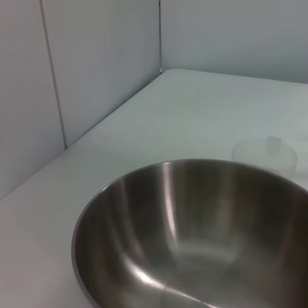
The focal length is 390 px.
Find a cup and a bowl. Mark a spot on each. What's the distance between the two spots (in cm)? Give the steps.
Cup: at (266, 154), depth ≈ 57.8 cm
Bowl: at (216, 237), depth ≈ 42.9 cm
Gap in the image plane ≈ 13.5 cm
Depth gap = 57.8 - 42.9 = 14.9 cm
Total distance = √(gap in the image plane² + depth gap²) = √(13.5² + 14.9²) = 20.1 cm
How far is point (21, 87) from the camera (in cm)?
50.2
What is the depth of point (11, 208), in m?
0.50
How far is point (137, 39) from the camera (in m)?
0.78
